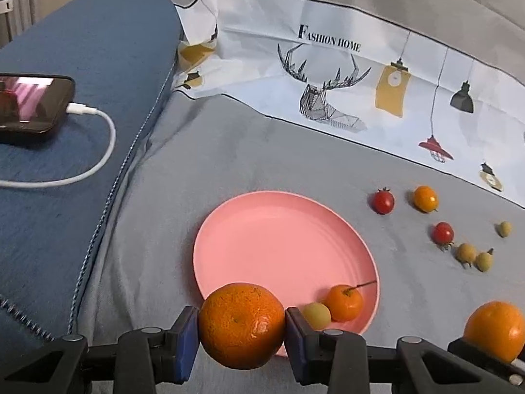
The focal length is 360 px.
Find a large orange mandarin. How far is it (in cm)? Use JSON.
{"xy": [241, 324], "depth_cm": 12.9}
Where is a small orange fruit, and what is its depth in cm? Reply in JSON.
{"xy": [344, 302], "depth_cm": 34.1}
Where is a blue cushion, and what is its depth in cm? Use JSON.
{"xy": [58, 172], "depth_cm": 23.6}
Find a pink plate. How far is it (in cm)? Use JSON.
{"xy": [278, 239], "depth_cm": 40.2}
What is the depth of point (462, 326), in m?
0.38
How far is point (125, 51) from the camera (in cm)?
37.1
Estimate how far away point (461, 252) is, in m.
0.44
